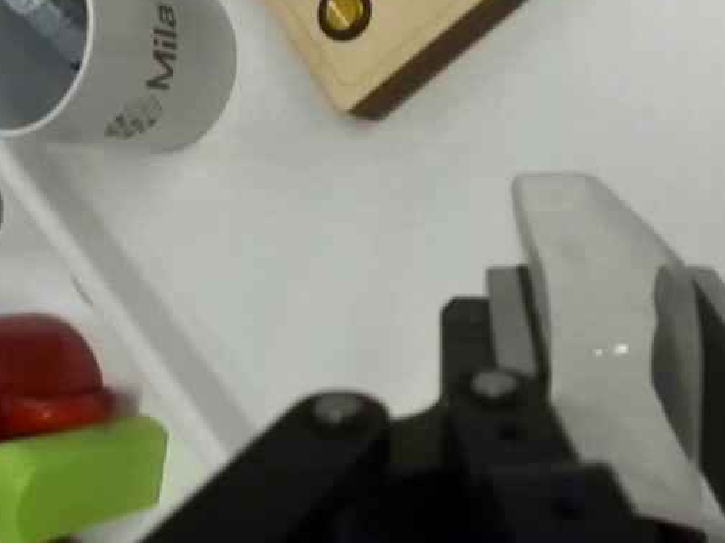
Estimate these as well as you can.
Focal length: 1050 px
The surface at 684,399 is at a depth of 15 cm.
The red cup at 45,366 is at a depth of 48 cm.
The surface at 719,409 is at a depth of 15 cm.
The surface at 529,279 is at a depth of 16 cm.
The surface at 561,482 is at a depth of 10 cm.
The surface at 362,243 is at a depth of 44 cm.
